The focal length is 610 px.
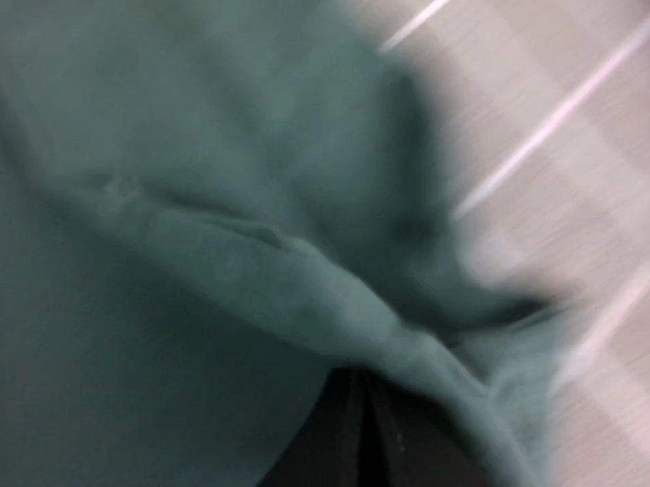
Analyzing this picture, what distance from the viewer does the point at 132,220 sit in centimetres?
14.5

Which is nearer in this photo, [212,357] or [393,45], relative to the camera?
[212,357]

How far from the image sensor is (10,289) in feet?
0.452

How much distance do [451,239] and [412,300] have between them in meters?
0.019

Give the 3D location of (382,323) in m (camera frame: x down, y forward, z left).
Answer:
(0.018, 0.138, -0.013)

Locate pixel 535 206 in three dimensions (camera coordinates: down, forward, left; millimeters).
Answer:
(-10, 160, -55)

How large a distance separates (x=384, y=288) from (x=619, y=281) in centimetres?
6.4

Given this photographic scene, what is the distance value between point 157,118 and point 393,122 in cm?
6.0

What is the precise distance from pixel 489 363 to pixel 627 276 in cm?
4.9

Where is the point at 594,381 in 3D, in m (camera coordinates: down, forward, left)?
(0.035, 0.155, -0.069)

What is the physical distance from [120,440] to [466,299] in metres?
0.086

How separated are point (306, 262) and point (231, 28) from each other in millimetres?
65

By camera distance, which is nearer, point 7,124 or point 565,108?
point 7,124

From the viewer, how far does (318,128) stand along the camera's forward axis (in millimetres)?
159

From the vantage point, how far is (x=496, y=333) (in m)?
0.151

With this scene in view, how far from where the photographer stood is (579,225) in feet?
0.528

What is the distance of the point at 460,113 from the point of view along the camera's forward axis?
16.3 centimetres

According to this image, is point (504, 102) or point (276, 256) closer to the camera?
point (276, 256)

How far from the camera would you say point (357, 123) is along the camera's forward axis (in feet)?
0.527

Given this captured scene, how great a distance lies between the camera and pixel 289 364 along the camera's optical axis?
0.143m

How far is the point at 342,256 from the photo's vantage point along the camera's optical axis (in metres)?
0.152
